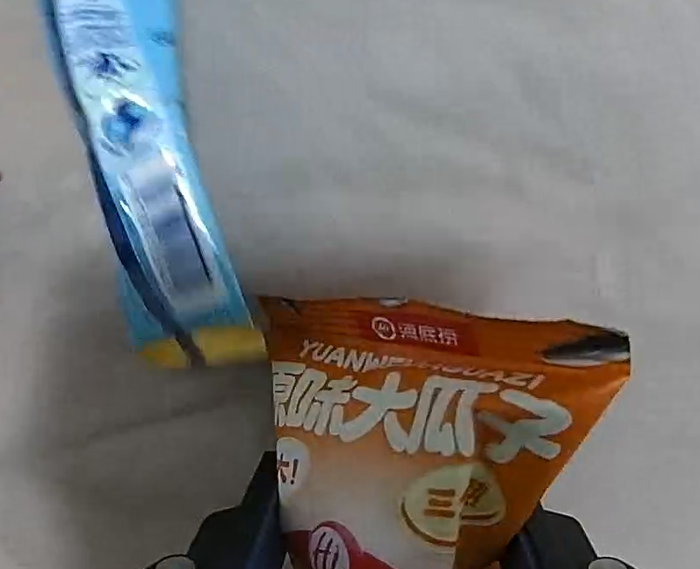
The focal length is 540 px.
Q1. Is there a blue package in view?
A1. Yes, at the upper left.

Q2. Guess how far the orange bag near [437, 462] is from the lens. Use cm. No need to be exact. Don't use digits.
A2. Seven centimetres.

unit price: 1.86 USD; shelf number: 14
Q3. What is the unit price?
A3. The unit price is 1.86 USD.

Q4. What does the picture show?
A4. A gripper is at an orange snack bag with Chinese writing, next to a blue package on a pale cloth surface.

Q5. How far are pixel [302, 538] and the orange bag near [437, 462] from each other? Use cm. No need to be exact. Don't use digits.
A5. Three centimetres.

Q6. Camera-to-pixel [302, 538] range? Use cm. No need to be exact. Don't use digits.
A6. Eight centimetres.

